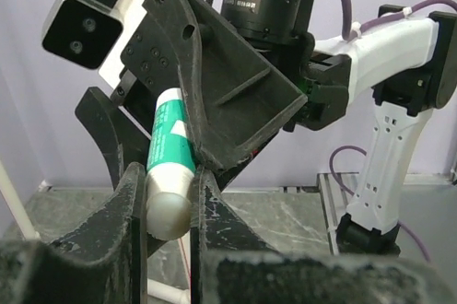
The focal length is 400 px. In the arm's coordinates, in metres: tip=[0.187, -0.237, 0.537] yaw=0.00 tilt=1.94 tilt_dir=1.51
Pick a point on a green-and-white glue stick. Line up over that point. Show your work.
Green-and-white glue stick: at (169, 152)
Where the gripper would land: (176, 172)
Offset right in the image ≈ -0.001 m
Offset up in the image ≈ -0.002 m
Image right, in the arm's axes = (cos(yaw), sin(yaw)) = (cos(0.00), sin(0.00)) = (1.000, 0.000)
Image up, in the arm's axes = (-sin(yaw), cos(yaw)) = (0.000, 1.000)
Move = offset right × image right + offset up × image up = -0.001 × (1.000, 0.000) + (-0.002) × (0.000, 1.000) = (-0.001, -0.002) m
Target = tip + move = (0.187, -0.237) + (-0.001, -0.002) = (0.186, -0.239) m
Distance to move = √((-0.001)² + (-0.002)²) = 0.002 m
Lined up to begin with (within 0.02 m)? 0.002 < 0.02, so yes
